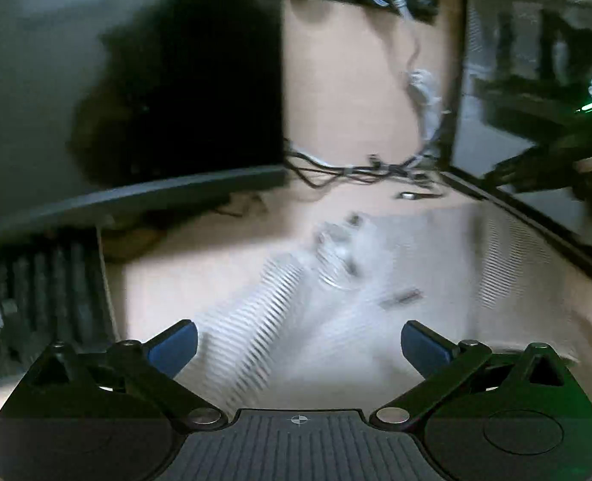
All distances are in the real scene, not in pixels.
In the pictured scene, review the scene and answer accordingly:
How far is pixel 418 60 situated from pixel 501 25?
0.527 feet

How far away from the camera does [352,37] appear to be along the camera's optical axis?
0.404 metres

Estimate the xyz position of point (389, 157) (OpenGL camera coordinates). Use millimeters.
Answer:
(138, 123, -458)

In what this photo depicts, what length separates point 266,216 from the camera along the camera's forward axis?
0.302 m

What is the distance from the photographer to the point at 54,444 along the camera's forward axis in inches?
1.61

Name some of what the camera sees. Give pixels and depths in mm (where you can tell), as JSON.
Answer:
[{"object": "monitor", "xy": [126, 91], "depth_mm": 171}, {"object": "tabletop", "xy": [194, 279], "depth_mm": 226}, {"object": "computer case", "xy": [554, 134]}, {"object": "striped shirt", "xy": [340, 305], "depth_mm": 217}]

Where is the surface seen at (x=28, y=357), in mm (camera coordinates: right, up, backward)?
(-165, -70, -140)

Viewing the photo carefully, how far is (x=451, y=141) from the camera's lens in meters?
0.470

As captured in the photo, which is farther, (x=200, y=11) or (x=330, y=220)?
(x=330, y=220)

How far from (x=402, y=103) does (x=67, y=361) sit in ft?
1.843

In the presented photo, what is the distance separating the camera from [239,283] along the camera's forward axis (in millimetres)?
227

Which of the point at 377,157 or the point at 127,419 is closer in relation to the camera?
the point at 127,419

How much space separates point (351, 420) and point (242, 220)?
0.808ft

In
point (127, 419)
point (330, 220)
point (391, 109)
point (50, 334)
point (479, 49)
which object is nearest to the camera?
point (127, 419)

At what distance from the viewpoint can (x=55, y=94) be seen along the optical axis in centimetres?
14.9

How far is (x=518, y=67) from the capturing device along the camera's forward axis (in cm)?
32.3

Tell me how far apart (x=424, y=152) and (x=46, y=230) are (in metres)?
0.520

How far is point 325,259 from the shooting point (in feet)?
0.835
